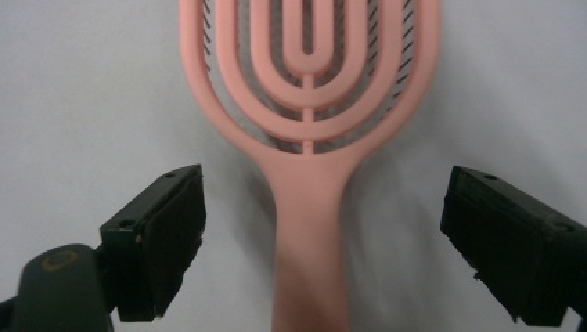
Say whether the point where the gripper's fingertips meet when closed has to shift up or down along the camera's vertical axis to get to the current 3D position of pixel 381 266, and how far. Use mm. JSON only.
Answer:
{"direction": "down", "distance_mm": 32}

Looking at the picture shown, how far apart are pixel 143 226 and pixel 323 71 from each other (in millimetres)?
62

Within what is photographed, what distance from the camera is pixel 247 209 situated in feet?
0.38

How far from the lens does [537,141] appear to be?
0.11 m

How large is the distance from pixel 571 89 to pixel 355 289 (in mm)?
112

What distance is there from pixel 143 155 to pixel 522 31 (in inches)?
6.10

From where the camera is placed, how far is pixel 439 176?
0.12m

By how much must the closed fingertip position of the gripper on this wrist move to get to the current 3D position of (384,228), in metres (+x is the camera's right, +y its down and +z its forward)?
(0.026, 0.018, 0.002)

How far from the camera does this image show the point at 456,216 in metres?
0.09

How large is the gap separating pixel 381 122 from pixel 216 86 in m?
0.07

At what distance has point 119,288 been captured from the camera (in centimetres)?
6.2

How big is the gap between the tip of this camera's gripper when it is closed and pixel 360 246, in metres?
0.03

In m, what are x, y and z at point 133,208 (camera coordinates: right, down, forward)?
(-0.035, 0.009, 0.067)

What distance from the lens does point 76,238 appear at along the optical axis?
11.8 cm

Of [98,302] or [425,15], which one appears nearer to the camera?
[98,302]

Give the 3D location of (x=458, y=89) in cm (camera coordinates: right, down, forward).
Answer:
(6.4, -2.9, 11.5)

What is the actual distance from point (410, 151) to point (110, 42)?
126 mm

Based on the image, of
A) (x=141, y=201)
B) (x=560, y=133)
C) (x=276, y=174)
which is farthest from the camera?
(x=560, y=133)

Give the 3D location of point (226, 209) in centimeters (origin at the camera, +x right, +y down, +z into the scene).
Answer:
(-2.6, 1.7, 11.7)

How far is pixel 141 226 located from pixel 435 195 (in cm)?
10.0

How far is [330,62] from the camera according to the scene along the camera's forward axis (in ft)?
0.29

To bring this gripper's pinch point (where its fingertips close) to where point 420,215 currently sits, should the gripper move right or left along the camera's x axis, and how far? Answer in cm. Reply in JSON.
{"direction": "right", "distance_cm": 4.0}

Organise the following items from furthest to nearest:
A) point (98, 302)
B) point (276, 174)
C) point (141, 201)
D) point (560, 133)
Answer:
point (560, 133), point (276, 174), point (141, 201), point (98, 302)

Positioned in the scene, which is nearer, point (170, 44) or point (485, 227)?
point (485, 227)

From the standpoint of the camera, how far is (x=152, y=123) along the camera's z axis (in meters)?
0.12

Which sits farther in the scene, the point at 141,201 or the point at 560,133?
the point at 560,133

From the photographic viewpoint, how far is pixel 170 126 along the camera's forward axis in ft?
0.39
